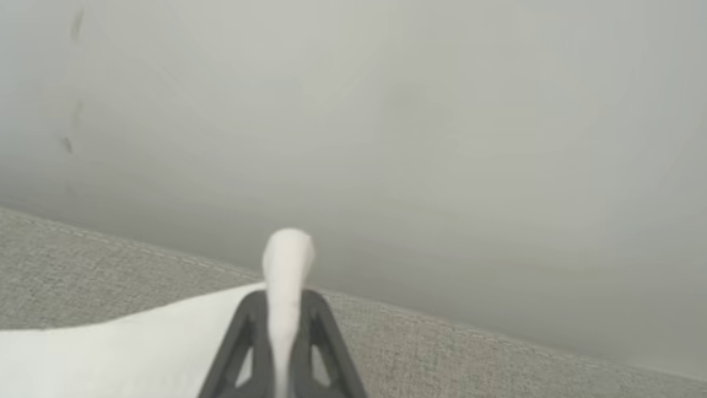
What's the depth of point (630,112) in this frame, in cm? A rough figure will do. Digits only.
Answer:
27
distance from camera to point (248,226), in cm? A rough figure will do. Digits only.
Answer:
37
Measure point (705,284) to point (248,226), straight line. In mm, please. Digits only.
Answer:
254
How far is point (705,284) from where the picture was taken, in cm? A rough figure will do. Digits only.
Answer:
33
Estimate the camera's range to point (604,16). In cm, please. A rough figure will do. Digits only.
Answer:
25
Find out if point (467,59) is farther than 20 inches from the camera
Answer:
No.
